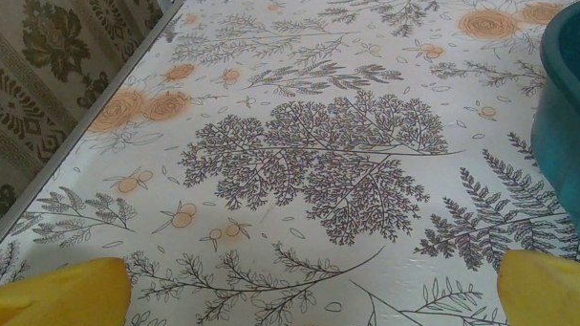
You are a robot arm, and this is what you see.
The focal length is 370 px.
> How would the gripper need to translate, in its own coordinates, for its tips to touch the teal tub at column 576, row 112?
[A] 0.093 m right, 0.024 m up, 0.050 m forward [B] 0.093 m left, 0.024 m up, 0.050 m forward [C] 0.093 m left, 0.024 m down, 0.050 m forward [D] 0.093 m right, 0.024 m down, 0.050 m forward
A
